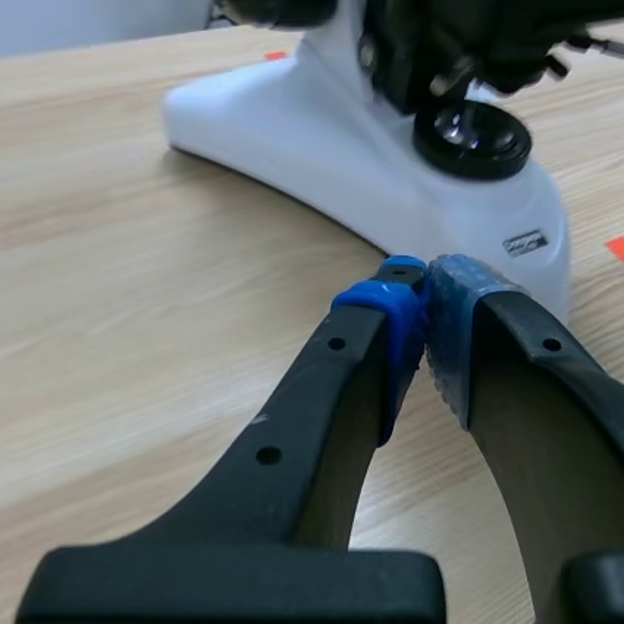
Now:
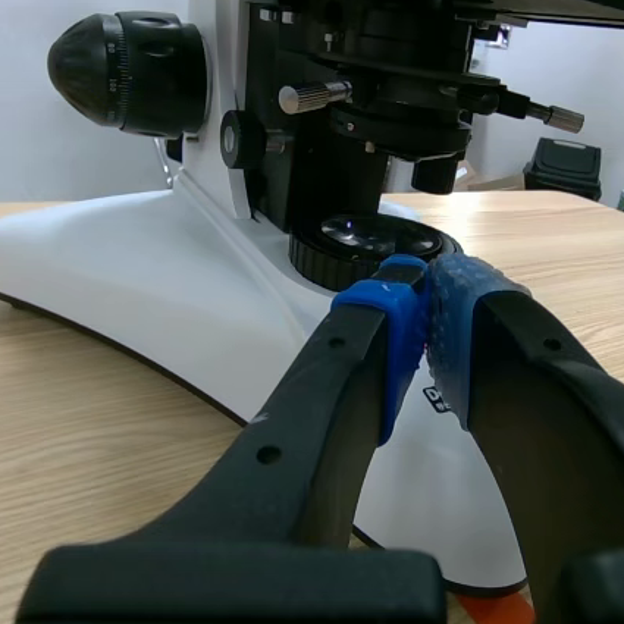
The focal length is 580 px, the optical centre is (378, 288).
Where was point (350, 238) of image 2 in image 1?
[454, 134]
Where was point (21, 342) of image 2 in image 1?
[210, 187]
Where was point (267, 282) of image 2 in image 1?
[398, 164]
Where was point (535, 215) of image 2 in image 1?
hidden
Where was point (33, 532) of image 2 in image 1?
[276, 317]
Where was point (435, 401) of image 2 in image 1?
[509, 249]
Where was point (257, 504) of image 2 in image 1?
on the gripper
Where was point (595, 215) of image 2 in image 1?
out of view
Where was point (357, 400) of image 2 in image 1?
on the gripper
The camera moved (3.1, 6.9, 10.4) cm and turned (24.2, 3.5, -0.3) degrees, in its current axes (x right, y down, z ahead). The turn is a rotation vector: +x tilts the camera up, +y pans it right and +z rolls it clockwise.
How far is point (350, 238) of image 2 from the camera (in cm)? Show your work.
Match in image 1: (454, 134)
Lens distortion: small
With the camera's turn undone = (454, 134) rotated by (-24.2, -3.5, 0.3) degrees = (417, 384)
Parallax in y = 384 - 238 = 146 px
Pixels from centre = 384 - 288 = 96 px
Depth = (focal length · move down - pixels from centre · move ahead) / parallax = (580 · 6.9 - 96 · 10.4) / 146 = (4002 - 998.4) / 146 = 3003.6 / 146 = 20.6 cm
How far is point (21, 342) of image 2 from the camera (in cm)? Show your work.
Match in image 1: (210, 187)
Lens distortion: small
With the camera's turn undone = (210, 187) rotated by (-24.2, -3.5, 0.3) degrees = (167, 436)
Parallax in x = 167 - 21 = 146 px
Pixels from centre = 167 - 378 = -211 px
Depth = (focal length · move right - pixels from centre · move ahead) / parallax = (580 · 3.1 - (-211) · 10.4) / 146 = (1798 - (-2194.4)) / 146 = 3992.4 / 146 = 27.3 cm
